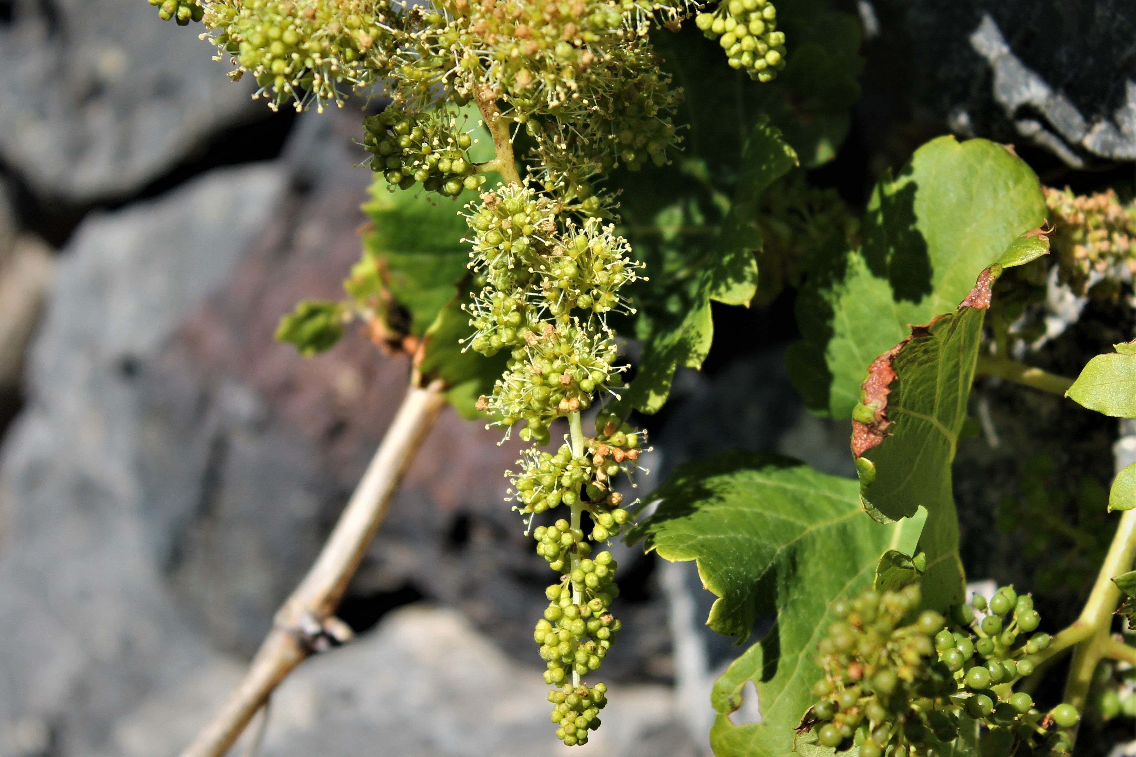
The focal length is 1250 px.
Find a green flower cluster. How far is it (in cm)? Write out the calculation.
Location: (556, 384)
Edge pixels: (530, 189), (586, 737)
Size in pixels = sqrt((586 - 530)^2 + (737 - 189)^2) = 551 px
Real size ≈ 8.9 cm
Depth = focal length * real size / size in pixels = 1250 * 8.9 / 551 = 20.2 cm
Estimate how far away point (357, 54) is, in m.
0.194
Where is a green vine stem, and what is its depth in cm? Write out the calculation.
Location: (497, 140)
Edge pixels: (484, 92), (513, 185)
Size in pixels = sqrt((513 - 484)^2 + (185 - 92)^2) = 97 px
Real size ≈ 1.6 cm
Depth = focal length * real size / size in pixels = 1250 * 1.6 / 97 = 20.6 cm
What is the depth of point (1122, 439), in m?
0.277
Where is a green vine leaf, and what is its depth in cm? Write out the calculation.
Location: (927, 425)
Edge pixels: (927, 606), (1017, 237)
Size in pixels = sqrt((1017 - 927)^2 + (606 - 237)^2) = 380 px
Real size ≈ 6.5 cm
Depth = focal length * real size / size in pixels = 1250 * 6.5 / 380 = 21.4 cm
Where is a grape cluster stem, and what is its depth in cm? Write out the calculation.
Location: (577, 515)
Edge pixels: (577, 410), (577, 686)
Size in pixels = 686 - 410 = 276 px
Real size ≈ 4.5 cm
Depth = focal length * real size / size in pixels = 1250 * 4.5 / 276 = 20.4 cm
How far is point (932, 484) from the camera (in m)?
0.221
